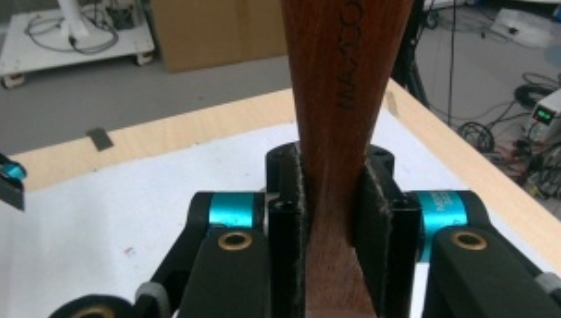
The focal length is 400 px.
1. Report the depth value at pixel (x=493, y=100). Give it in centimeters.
Roughly 172.7 cm.
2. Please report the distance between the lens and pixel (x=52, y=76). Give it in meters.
I'd say 1.805 m.
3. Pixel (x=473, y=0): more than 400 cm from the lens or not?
No
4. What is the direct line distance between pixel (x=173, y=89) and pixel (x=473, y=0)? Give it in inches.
It's about 76.6 in.
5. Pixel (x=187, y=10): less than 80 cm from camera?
No
